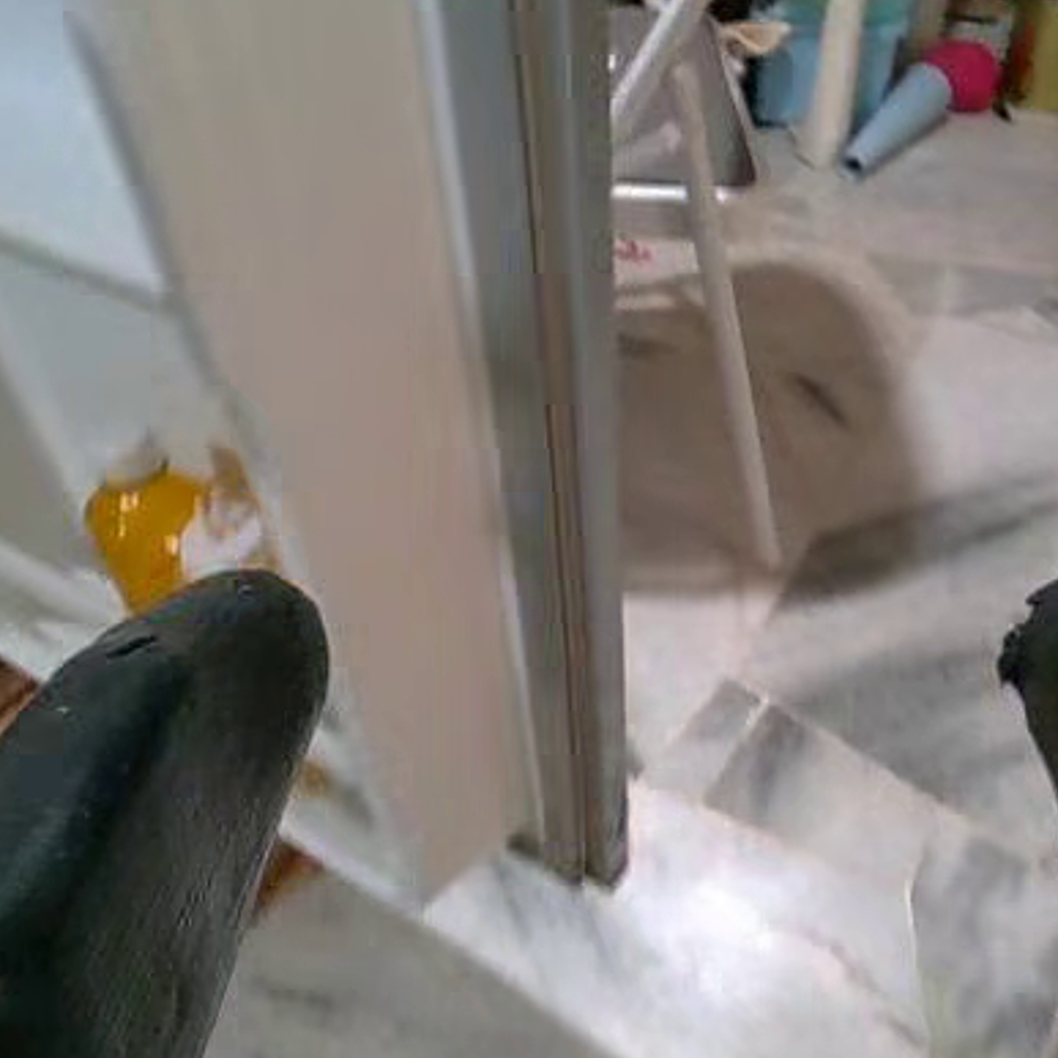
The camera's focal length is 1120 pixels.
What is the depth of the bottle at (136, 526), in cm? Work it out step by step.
Physical span ≈ 5.8 cm
Edge pixels: (99, 550), (203, 485)
Span in the image = sqrt((203 - 99)^2 + (550 - 485)^2) = 123 px
Depth = focal length * physical span / span in the image = 1120 * 5.8 / 123 = 52.8 cm
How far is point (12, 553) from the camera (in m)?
0.676
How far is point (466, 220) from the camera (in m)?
0.364
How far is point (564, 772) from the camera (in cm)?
56.3
